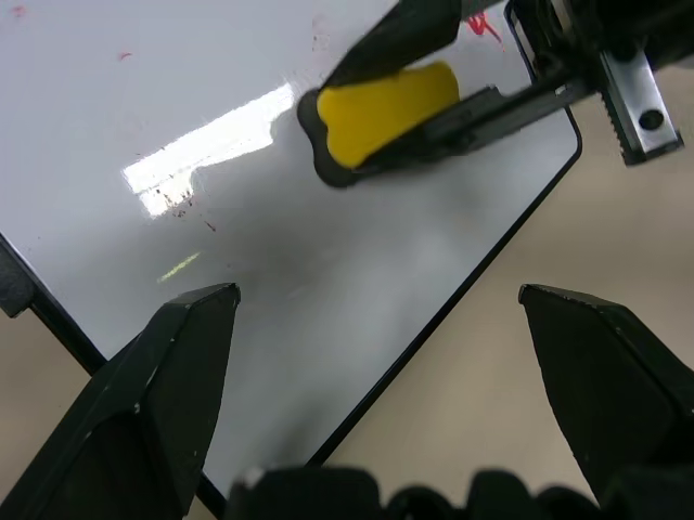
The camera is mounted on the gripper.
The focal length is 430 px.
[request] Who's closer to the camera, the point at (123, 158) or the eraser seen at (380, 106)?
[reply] Of the point at (123, 158) and the eraser seen at (380, 106), the one in front from the camera's view is the point at (123, 158).
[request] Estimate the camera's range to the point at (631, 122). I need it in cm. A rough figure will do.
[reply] From where the picture was taken, the point at (631, 122) is about 12 cm away.
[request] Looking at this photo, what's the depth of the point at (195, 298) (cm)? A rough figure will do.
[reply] The image puts the point at (195, 298) at a depth of 8 cm.
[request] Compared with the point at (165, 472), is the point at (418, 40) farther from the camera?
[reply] yes
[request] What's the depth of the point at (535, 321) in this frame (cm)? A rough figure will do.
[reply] From where the picture was taken, the point at (535, 321) is about 10 cm away.
